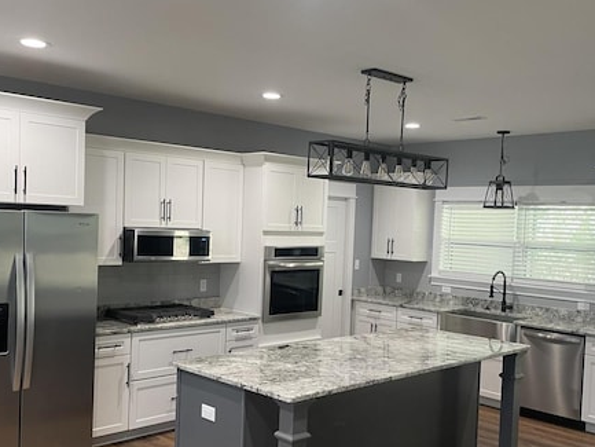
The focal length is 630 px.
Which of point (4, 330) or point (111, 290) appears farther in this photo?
point (111, 290)

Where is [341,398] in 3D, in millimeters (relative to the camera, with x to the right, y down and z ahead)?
(265, 1051, 3748)

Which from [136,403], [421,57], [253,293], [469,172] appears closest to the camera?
[421,57]

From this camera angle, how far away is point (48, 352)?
13.4ft

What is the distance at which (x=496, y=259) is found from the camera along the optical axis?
6.74 m

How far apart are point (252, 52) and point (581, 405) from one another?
13.7 ft

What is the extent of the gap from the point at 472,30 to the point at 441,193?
167 inches

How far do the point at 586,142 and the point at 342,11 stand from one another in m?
4.09

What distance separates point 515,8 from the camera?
9.09ft

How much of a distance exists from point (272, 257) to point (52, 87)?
229 centimetres

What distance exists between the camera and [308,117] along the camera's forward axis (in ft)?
19.5

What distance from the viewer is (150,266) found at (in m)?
5.44

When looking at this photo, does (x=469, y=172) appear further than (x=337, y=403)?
Yes

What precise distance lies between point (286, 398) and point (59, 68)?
272cm

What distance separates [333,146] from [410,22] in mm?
780

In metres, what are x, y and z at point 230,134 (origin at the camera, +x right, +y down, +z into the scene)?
(-0.64, -0.85, 6.04)

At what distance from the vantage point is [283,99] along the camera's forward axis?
5.06m

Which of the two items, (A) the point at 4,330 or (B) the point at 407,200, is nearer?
(A) the point at 4,330

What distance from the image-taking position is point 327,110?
5.48 metres

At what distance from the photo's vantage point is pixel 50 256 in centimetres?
408

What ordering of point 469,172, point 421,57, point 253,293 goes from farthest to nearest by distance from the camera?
point 469,172 → point 253,293 → point 421,57

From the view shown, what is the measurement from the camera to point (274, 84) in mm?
4487

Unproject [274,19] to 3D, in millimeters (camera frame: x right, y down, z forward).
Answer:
(-111, -965, 3043)
